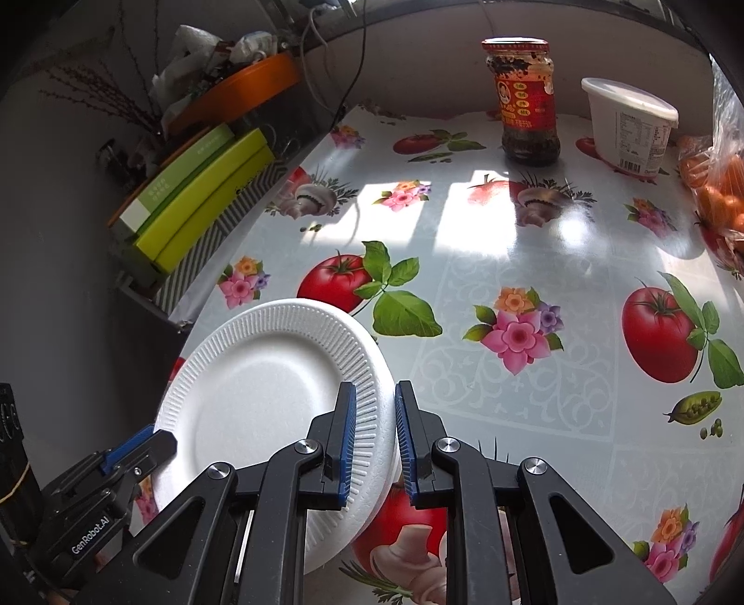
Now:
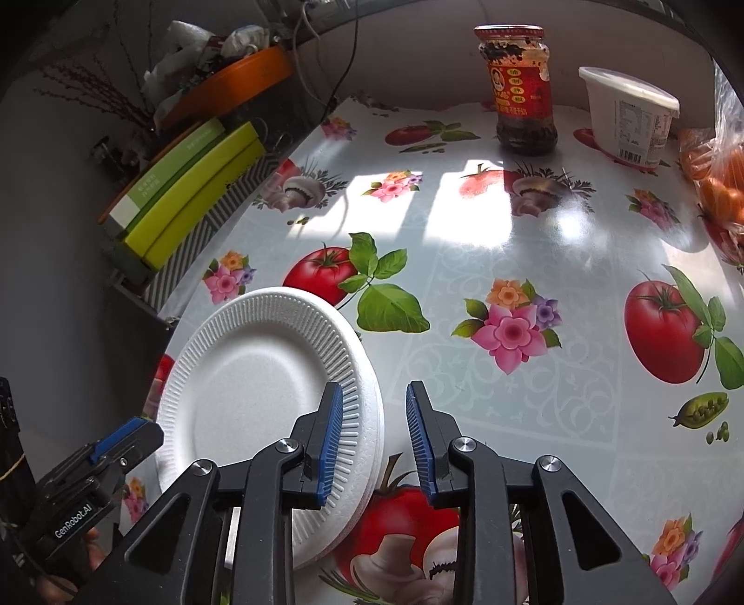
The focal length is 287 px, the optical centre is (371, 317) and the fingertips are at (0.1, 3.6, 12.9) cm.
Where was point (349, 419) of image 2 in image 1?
[367, 421]
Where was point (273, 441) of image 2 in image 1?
[290, 442]
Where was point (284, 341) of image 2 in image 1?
[298, 348]
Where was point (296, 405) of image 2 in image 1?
[309, 410]
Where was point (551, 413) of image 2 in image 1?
[554, 409]
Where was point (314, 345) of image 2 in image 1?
[330, 352]
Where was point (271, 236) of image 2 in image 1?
[285, 243]
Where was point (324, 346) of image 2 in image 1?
[340, 352]
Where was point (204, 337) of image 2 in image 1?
[215, 344]
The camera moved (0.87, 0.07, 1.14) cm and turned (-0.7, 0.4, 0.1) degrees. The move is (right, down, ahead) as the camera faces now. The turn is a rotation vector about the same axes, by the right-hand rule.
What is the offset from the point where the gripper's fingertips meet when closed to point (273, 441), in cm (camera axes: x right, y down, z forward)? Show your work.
Match in image 1: (290, 442)
Lens distortion: too large to triangulate
Depth ≈ 13.8 cm
Right of the camera ≈ -5.3 cm
Down from the camera ≈ 6.7 cm
From the fingertips = (right, down, depth) − fingertips = (-5.3, 6.7, 13.8) − (0.1, 3.6, 12.9) = (-5.4, 3.1, 0.9) cm
Between the fingers? no
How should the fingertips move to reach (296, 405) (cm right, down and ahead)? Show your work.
Match in image 1: (309, 410)
Lens distortion: too large to triangulate
Depth ≈ 14.5 cm
Right of the camera ≈ -4.0 cm
Down from the camera ≈ 4.7 cm
From the fingertips = (right, down, depth) − fingertips = (-4.0, 4.7, 14.5) − (0.1, 3.6, 12.9) = (-4.1, 1.1, 1.6) cm
Between the fingers? maybe
